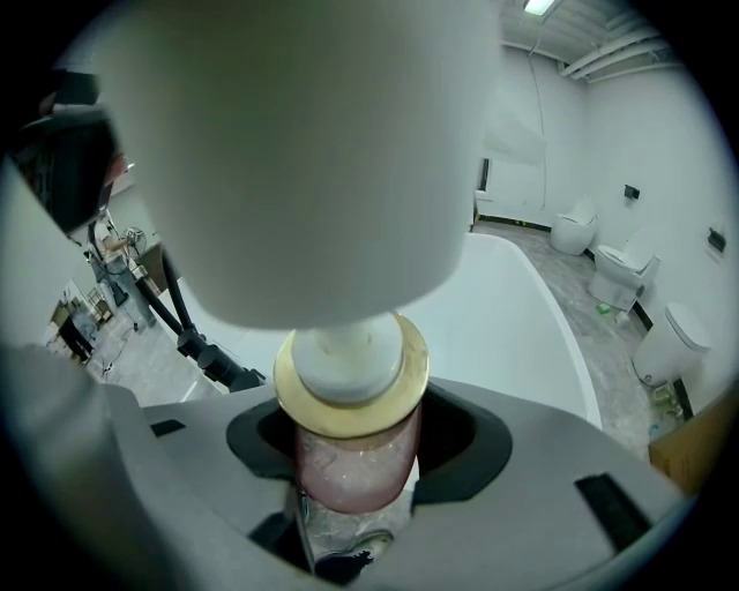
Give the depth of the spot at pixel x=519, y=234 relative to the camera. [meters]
1.911

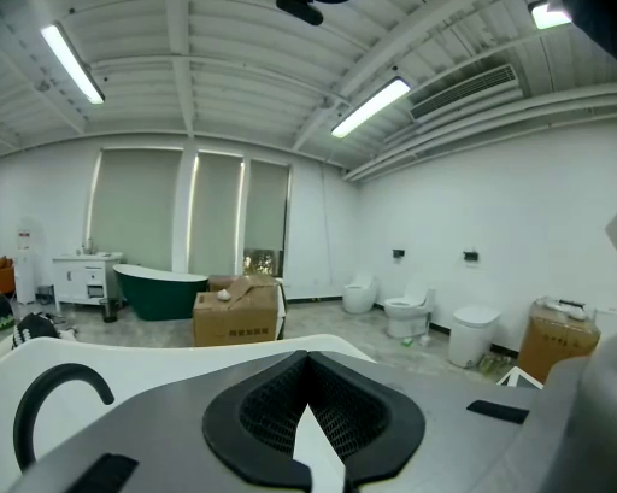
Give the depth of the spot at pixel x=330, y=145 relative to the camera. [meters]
3.020

